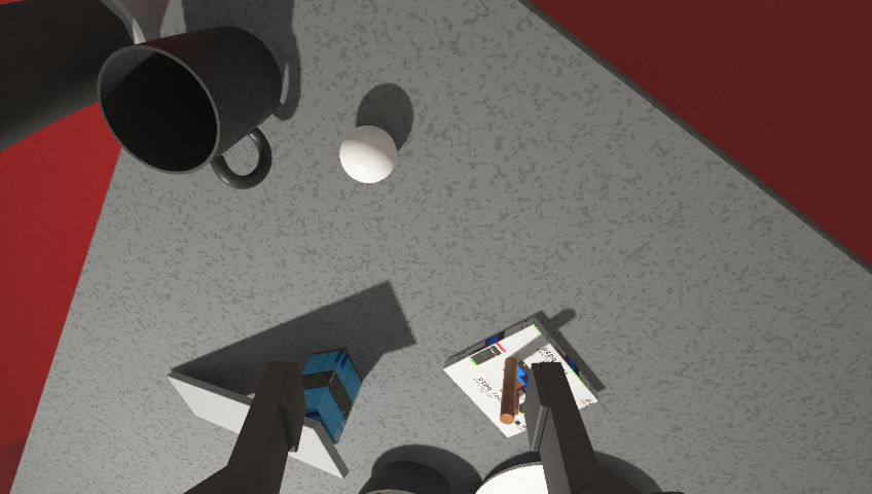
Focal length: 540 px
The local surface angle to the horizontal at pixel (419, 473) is 70°.
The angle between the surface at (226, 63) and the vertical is 1°.
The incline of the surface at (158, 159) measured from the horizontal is 90°.
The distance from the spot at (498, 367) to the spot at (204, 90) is 34.7 cm.
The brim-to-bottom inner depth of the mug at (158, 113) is 9.6 cm.
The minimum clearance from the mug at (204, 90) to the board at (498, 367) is 24.3 cm.
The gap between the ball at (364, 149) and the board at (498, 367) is 18.3 cm.
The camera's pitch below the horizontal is 58°.
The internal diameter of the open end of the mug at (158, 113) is 7.6 cm.
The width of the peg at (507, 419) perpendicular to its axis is 1.2 cm.
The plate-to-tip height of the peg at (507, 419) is 6.9 cm.
